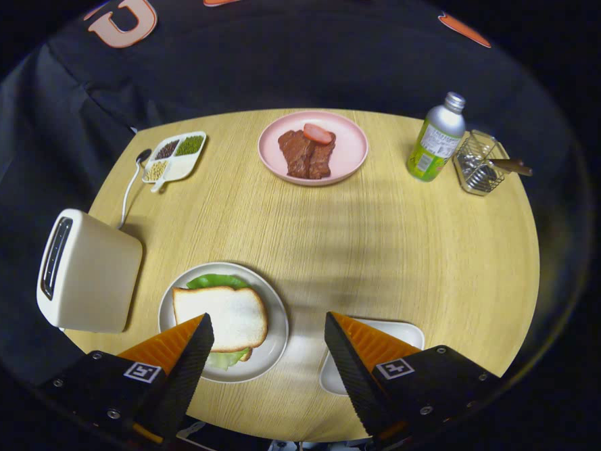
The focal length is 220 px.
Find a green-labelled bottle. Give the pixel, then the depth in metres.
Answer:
(436, 140), 0.246 metres

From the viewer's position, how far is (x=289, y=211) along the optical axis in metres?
0.346

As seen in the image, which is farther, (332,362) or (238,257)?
(238,257)

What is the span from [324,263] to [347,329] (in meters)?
0.187

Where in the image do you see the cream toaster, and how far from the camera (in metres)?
(90, 272), 0.207 metres

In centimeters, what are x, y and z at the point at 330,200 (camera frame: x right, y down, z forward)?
(4.9, -4.5, 34.8)

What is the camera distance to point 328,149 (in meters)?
0.371

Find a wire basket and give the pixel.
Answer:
(478,163)

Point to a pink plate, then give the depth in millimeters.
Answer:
(349, 150), 383 millimeters

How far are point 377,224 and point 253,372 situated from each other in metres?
0.302

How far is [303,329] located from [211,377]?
16.0 cm

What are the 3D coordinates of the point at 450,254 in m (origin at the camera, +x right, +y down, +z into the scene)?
(0.234, 0.048, 0.283)

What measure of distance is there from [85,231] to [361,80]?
644 millimetres

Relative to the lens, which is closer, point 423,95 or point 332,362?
point 332,362

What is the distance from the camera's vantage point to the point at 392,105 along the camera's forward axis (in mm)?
453

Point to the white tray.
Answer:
(403, 330)

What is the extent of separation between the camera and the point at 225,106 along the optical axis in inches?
23.34

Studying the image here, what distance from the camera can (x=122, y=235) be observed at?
0.951 ft

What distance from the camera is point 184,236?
0.348 metres

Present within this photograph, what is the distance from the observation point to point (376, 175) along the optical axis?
36.1 centimetres

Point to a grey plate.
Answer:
(278, 335)

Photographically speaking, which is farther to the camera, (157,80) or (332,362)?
(157,80)

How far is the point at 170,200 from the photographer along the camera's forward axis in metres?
0.389
